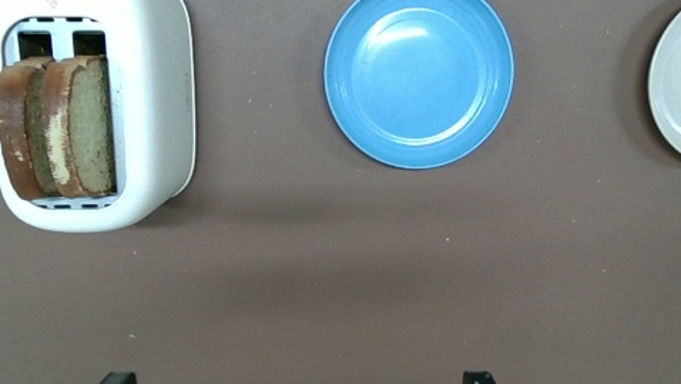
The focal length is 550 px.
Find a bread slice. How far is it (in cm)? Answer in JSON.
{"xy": [77, 89], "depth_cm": 39.0}
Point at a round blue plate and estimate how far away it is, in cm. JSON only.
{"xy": [419, 54], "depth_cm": 58.5}
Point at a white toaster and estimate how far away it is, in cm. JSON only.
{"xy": [54, 3], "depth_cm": 41.5}
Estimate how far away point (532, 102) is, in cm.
60.9
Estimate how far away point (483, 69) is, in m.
0.587
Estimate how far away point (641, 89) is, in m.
0.611
